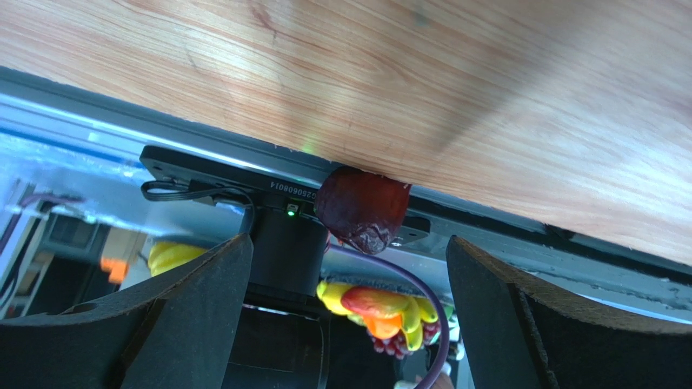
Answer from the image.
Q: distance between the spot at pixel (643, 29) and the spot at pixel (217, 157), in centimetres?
19.6cm.
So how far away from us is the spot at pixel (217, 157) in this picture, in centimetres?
20.9cm.
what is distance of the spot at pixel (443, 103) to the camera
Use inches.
4.9in.
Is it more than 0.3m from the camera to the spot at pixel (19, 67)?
No.
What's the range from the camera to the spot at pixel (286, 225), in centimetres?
22.8cm.
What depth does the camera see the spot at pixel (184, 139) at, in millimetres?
200mm.
